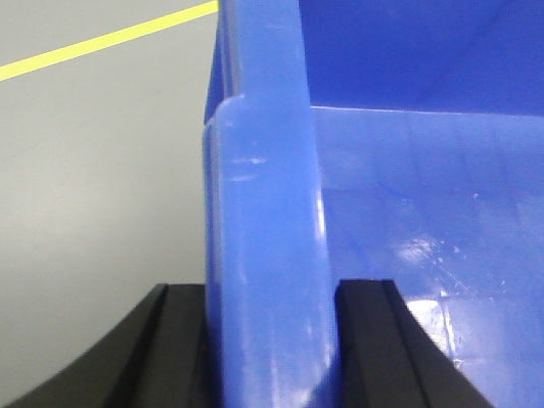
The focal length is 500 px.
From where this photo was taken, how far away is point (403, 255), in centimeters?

29.9 cm

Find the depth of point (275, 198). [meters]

0.087 m

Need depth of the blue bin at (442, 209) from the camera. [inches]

12.4 in

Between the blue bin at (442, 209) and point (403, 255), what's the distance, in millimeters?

42 mm

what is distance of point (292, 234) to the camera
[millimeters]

86 mm

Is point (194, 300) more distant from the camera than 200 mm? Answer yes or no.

No

